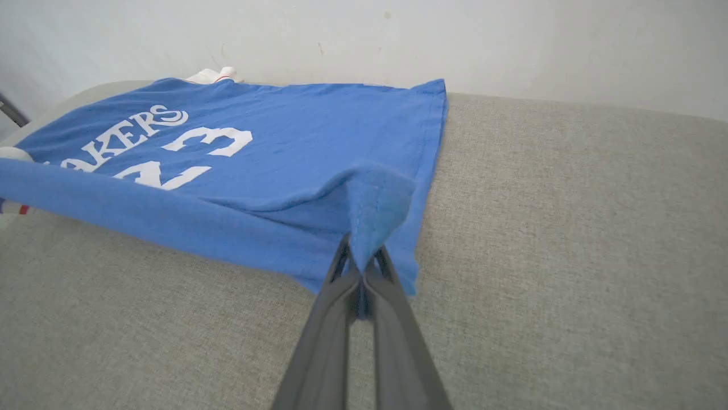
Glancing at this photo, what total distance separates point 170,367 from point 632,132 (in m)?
0.397

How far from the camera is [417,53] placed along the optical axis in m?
0.432

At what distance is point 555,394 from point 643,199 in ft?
0.517

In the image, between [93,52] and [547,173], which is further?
[93,52]

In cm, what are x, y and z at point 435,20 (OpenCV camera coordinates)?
(10.2, -25.6, 38.7)

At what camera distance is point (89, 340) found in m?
0.171

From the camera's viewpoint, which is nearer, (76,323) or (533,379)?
(533,379)

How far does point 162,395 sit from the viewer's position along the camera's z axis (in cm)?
14.6

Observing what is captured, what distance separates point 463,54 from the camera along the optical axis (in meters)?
0.409

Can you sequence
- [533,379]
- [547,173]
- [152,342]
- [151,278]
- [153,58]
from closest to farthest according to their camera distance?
[533,379]
[152,342]
[151,278]
[547,173]
[153,58]

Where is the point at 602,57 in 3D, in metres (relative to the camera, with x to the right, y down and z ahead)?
(0.309, -0.189, 0.348)

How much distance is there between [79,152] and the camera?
0.255 meters

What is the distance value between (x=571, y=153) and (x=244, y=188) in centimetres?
26.7

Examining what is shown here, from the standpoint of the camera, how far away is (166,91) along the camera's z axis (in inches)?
13.38

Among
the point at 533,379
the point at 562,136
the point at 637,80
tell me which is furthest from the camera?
the point at 637,80

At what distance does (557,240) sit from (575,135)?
12.9 cm

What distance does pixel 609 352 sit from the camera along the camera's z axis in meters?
0.133

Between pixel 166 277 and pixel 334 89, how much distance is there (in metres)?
0.267

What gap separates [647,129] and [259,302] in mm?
359

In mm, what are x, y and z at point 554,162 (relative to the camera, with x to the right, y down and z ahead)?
(154, -33, 222)

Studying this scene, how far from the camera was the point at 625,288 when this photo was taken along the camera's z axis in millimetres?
151

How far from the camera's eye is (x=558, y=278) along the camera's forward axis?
0.159 m

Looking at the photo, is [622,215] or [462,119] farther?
[462,119]
